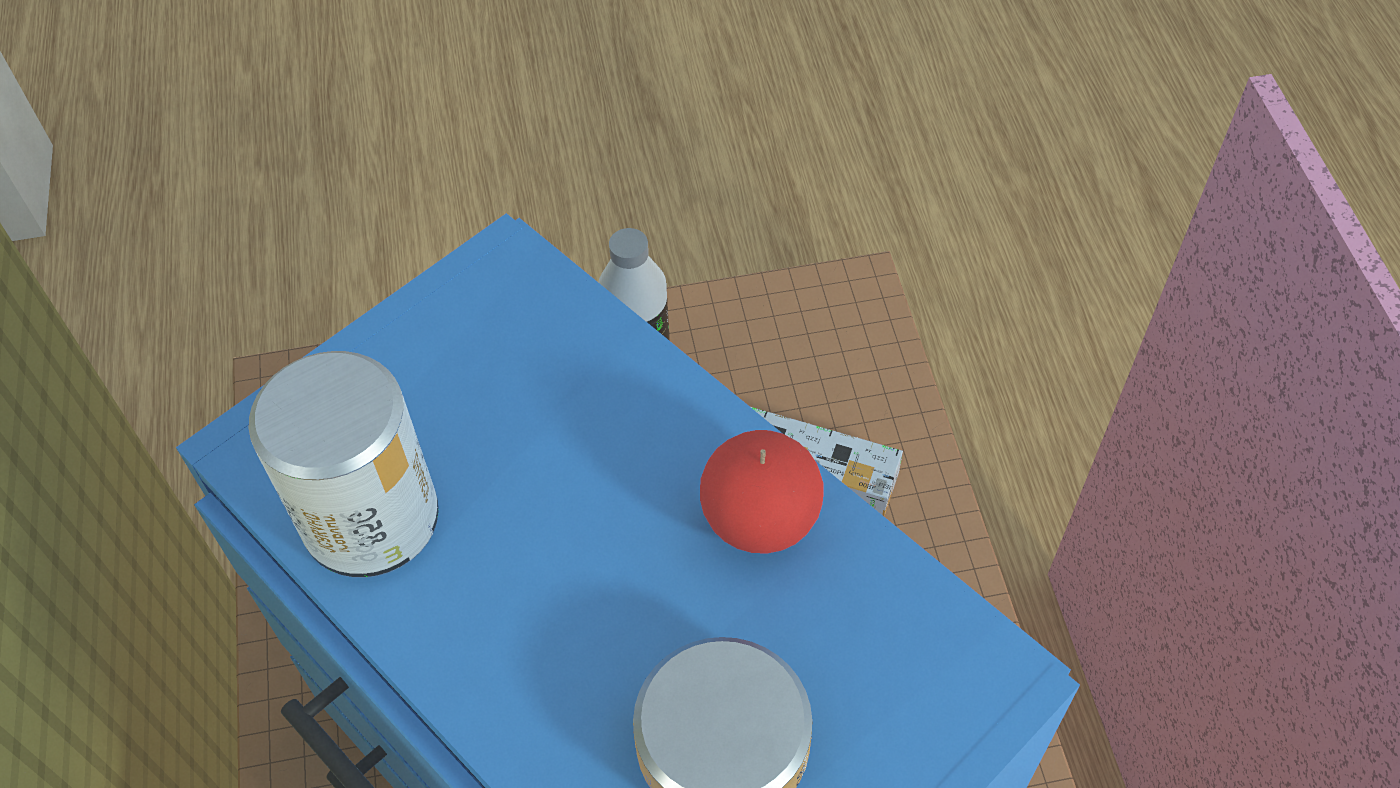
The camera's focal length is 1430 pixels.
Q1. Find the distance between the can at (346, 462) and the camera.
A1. Somewhere near 0.67 meters.

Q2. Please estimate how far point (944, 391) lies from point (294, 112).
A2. Looks like 1.25 meters.

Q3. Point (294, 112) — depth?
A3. About 2.53 meters.

